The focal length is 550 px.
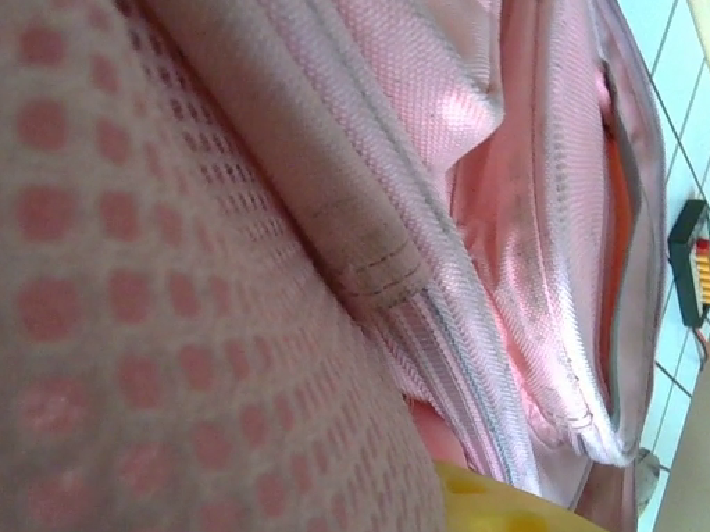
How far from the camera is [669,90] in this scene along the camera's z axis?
19.65 inches

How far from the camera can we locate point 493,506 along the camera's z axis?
7.2 cm

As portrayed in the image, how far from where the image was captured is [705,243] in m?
0.565

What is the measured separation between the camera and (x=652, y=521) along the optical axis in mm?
659

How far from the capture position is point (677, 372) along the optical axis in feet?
2.084

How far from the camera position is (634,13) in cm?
42.9

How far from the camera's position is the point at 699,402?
729 millimetres

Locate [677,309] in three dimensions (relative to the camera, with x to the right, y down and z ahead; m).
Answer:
(0.366, 0.049, 0.601)

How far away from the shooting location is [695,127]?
55.7 cm

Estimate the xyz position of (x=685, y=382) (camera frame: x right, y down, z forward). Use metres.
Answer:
(0.416, 0.147, 0.662)

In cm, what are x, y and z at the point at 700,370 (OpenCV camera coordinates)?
(46.3, 13.9, 70.3)

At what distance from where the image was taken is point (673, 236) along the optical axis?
1.803ft
